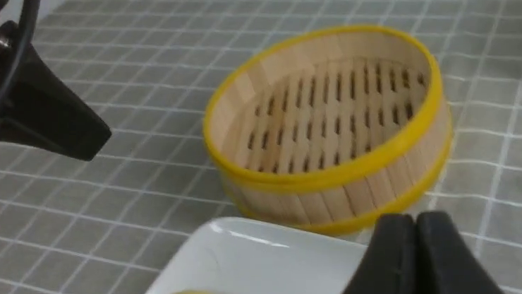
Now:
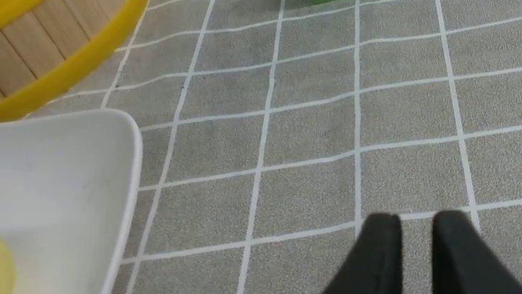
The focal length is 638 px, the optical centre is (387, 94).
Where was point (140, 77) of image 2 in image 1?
hidden
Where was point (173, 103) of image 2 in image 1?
hidden
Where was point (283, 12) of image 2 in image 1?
out of view
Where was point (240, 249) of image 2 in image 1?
out of view
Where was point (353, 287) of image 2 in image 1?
on the gripper
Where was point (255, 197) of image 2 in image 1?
out of view
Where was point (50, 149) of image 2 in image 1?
hidden
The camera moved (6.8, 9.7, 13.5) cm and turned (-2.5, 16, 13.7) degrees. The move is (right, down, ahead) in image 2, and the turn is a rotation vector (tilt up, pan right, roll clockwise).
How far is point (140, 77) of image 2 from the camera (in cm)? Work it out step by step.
Match in image 1: hidden, so can't triangulate
Depth ≈ 37.8 cm
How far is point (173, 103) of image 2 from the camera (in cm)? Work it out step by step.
Match in image 1: hidden, so can't triangulate
Depth ≈ 35.4 cm
